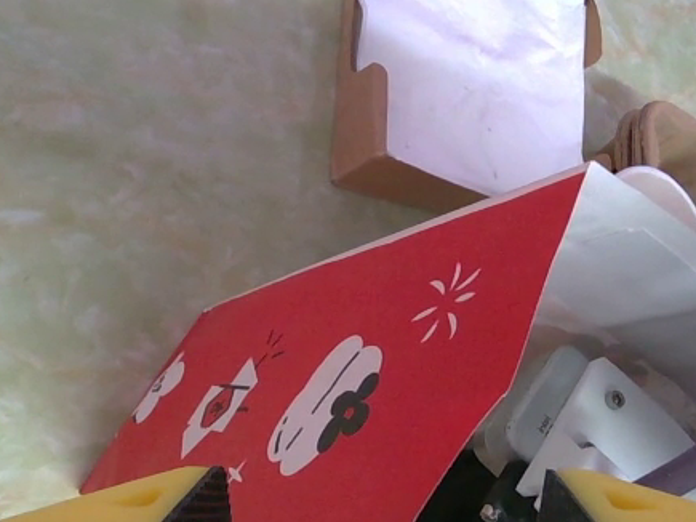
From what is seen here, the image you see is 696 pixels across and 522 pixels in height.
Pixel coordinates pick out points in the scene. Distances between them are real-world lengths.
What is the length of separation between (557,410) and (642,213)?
0.217ft

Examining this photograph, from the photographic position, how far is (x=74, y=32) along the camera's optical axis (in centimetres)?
34.6

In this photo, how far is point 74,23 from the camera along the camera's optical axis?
0.347m

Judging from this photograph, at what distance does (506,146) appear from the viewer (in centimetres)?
45.7

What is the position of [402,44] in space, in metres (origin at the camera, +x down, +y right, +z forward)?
(-0.146, 0.037, 0.421)

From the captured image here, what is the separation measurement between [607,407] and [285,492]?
3.98 inches

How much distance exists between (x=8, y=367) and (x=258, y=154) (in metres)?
0.179

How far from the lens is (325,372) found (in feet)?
0.516

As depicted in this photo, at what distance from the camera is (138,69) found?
36.0 centimetres

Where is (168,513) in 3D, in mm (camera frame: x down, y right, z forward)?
(30, -21, 75)

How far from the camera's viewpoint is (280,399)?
0.555 feet

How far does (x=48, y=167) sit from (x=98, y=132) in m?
0.033

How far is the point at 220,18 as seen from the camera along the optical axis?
393 millimetres

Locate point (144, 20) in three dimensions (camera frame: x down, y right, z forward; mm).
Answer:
(-139, -117, 367)

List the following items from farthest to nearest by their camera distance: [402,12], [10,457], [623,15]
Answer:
[623,15] → [402,12] → [10,457]

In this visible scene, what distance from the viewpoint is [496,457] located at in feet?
0.594

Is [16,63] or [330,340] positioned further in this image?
[16,63]

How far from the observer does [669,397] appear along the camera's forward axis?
20.1 cm

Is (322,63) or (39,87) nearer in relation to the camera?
(39,87)

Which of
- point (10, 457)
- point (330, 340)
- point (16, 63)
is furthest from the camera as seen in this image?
point (16, 63)

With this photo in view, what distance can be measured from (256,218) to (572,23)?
32.4 cm

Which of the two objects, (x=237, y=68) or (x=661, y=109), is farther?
(x=661, y=109)

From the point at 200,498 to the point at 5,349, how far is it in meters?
0.261
